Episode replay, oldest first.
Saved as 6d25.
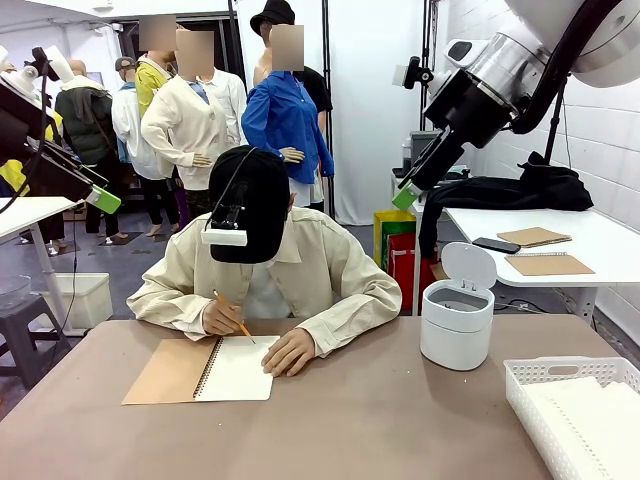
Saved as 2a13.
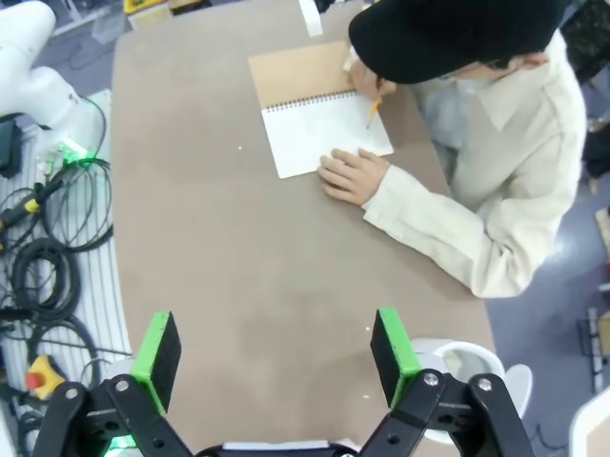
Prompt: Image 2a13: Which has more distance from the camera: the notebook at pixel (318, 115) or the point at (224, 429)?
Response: The notebook at pixel (318, 115)

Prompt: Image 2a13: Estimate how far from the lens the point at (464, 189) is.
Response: 23.8 inches

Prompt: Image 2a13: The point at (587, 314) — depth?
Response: 56.1 inches

